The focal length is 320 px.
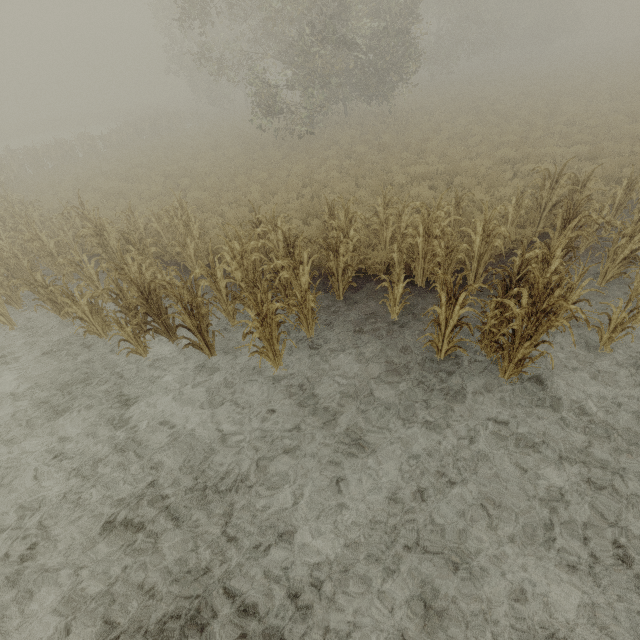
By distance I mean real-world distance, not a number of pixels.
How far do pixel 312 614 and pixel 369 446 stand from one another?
2035 millimetres

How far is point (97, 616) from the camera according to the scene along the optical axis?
12.1 feet

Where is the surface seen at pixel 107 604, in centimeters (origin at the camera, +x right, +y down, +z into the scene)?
(-250, 334, 376)

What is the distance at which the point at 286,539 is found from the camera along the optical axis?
403 centimetres

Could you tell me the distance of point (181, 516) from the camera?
4.39 m

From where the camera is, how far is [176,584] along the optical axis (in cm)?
382

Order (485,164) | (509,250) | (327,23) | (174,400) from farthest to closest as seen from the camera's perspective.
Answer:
(327,23), (485,164), (509,250), (174,400)

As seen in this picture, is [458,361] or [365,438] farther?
[458,361]

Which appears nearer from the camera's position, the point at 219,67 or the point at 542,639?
the point at 542,639

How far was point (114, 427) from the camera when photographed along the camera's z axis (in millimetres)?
5645

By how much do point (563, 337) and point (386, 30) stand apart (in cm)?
1824

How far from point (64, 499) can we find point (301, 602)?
3.84 m

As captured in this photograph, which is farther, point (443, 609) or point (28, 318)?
point (28, 318)

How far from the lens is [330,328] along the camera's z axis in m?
6.86

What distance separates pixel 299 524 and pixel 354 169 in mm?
12636

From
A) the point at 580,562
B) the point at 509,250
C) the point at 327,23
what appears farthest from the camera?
the point at 327,23

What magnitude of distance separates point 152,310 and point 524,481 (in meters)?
6.81

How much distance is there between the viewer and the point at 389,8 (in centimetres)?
1817

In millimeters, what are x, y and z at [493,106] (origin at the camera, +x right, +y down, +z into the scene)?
(11352, -13969, 20938)

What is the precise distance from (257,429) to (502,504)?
3.58m

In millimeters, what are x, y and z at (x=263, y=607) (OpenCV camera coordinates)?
(-630, 3208, 3570)

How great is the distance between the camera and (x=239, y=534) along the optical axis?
4133 mm

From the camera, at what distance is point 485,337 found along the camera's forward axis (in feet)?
18.3
